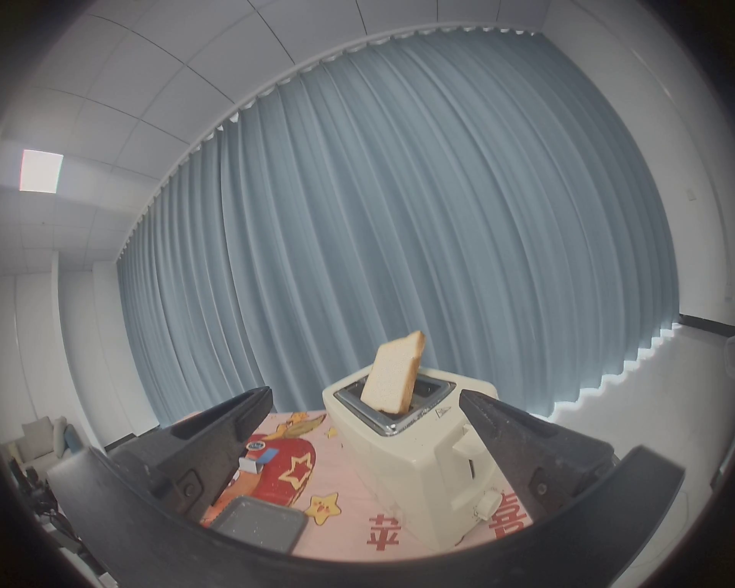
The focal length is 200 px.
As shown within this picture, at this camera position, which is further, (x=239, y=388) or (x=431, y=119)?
(x=239, y=388)

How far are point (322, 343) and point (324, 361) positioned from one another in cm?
10.4

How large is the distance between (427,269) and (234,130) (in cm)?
180.3

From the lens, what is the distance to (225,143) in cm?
111.3

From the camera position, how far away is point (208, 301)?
1208 mm

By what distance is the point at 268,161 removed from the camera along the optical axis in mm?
1040

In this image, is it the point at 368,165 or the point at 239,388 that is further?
the point at 239,388

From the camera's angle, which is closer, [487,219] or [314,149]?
[487,219]

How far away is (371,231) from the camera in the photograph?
968 millimetres

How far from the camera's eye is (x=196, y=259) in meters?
1.216

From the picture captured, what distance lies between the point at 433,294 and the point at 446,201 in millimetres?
456

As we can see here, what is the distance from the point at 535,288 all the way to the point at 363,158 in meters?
1.089

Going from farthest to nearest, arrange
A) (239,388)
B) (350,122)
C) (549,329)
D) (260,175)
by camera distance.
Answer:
(239,388) > (260,175) > (350,122) > (549,329)

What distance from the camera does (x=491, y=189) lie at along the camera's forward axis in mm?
809

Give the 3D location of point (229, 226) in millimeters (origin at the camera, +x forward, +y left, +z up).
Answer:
(1095, 898, 438)

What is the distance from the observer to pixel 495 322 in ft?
2.806

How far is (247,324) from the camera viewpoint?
108.6cm

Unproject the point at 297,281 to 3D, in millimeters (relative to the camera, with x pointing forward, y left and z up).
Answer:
(1032, 376, 64)

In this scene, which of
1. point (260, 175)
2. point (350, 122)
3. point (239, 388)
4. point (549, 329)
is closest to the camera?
point (549, 329)

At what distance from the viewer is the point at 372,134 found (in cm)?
90.3

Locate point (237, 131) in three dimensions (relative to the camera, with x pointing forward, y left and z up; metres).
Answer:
(1.091, 1.002, 1.250)

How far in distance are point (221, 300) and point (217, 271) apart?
20.3cm

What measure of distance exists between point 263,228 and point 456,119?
126.8 cm
